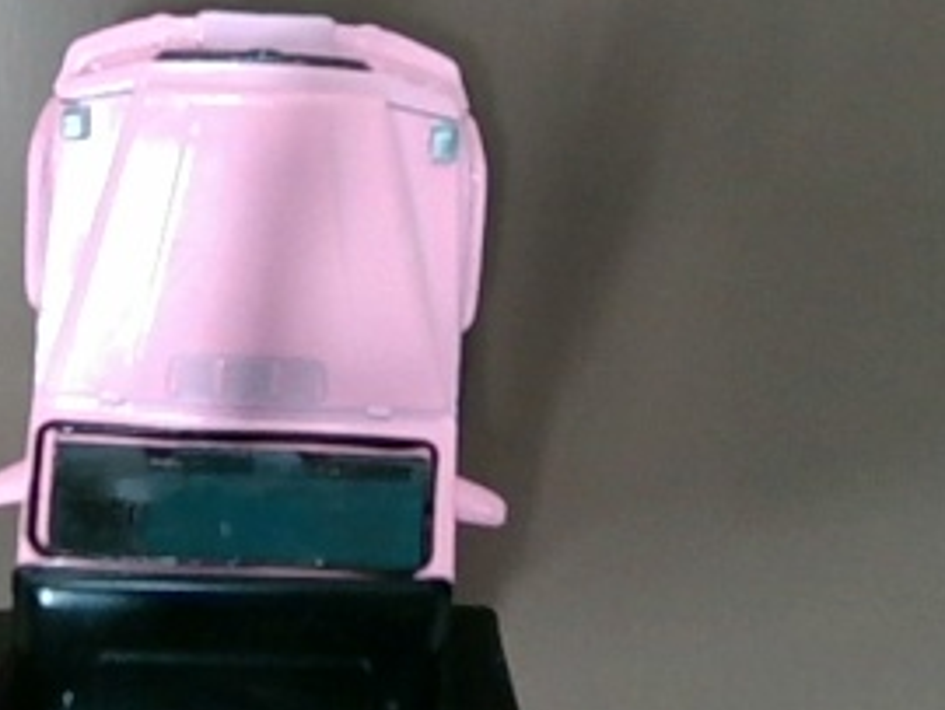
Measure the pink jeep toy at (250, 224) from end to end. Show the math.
Real size: about 5.7 cm
Edges: (239, 568), (258, 16)
Size in pixels = sqrt((258 - 239)^2 + (568 - 16)^2) = 552 px
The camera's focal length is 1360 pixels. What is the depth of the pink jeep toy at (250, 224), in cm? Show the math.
Depth = focal length * real size / size in pixels = 1360 * 5.7 / 552 = 14.0 cm
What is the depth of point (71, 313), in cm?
14.1
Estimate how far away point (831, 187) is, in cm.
17.4
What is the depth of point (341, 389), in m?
0.141
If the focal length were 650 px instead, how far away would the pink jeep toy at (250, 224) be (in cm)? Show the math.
Depth = focal length * real size / size in pixels = 650 * 5.7 / 552 = 6.7 cm
